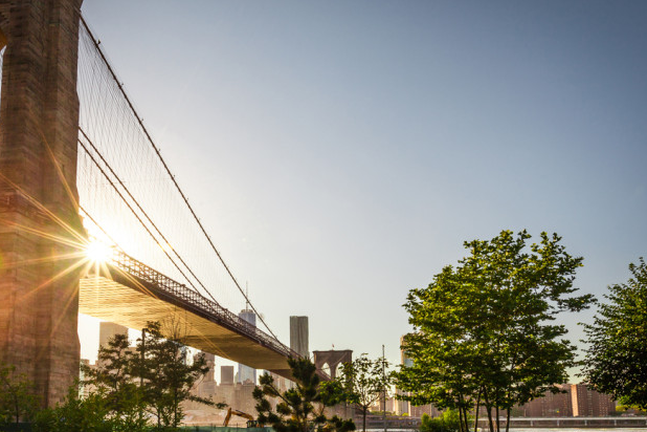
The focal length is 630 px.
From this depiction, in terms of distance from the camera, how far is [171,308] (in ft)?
160

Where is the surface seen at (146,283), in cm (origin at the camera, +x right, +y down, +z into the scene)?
(-1198, 456, 4172)

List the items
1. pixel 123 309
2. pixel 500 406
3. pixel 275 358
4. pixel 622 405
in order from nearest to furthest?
1. pixel 500 406
2. pixel 622 405
3. pixel 123 309
4. pixel 275 358

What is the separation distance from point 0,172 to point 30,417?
41.7 feet

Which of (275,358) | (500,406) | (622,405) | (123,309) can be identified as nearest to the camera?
(500,406)

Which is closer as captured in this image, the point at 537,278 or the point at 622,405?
the point at 537,278

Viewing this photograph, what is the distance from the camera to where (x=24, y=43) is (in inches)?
1119

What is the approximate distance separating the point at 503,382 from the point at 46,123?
23055 mm

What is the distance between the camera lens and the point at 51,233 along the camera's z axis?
2804 centimetres

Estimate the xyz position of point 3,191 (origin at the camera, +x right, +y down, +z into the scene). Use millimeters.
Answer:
(-13851, -1062, 26303)

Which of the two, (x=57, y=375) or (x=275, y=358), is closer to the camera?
(x=57, y=375)

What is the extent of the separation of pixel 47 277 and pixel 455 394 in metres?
18.5

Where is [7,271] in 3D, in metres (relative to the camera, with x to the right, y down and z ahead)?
(-13.30, 2.32, 25.64)

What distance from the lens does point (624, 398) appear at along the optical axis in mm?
29155

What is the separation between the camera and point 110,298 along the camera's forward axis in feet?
146

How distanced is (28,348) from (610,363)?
24678 millimetres

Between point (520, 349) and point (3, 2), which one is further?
point (3, 2)

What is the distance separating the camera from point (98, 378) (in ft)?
147

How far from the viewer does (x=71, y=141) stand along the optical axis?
3064cm

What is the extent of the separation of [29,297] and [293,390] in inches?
628

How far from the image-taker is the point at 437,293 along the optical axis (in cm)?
2925

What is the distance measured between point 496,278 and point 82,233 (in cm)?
1959

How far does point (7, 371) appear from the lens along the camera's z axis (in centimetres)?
2294
